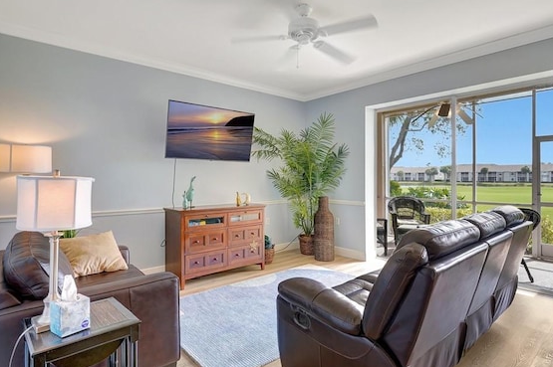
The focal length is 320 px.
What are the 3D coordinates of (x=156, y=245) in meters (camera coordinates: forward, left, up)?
(3.97, 1.50, -0.78)

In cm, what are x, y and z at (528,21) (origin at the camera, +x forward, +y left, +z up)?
(297, -234, 150)

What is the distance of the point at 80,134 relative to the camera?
3.45 m

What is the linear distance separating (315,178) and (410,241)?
3592 millimetres

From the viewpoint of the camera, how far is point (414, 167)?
4867 millimetres

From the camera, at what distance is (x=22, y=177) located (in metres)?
1.35

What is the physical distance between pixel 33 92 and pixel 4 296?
2511 millimetres

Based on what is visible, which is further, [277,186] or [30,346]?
[277,186]

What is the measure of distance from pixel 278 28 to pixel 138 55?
1.75 metres

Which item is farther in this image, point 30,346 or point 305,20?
point 305,20

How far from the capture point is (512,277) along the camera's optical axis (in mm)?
2548

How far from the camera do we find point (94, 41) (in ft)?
11.1

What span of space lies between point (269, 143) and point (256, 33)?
2076 millimetres

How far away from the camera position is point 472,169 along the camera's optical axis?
454cm

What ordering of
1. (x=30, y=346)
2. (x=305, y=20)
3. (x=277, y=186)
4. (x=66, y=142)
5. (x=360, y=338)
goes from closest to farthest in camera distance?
(x=30, y=346) < (x=360, y=338) < (x=305, y=20) < (x=66, y=142) < (x=277, y=186)

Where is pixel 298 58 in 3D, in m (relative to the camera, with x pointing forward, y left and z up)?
(3.81, -0.26, 1.48)

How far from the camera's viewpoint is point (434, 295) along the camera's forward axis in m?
1.34

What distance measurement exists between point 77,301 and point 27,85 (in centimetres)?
281

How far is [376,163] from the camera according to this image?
4966 millimetres

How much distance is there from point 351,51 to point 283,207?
2.66 m

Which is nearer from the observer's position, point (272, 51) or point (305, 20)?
point (305, 20)

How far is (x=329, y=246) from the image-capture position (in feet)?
15.7

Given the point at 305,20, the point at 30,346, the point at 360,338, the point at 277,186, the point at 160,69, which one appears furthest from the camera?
the point at 277,186
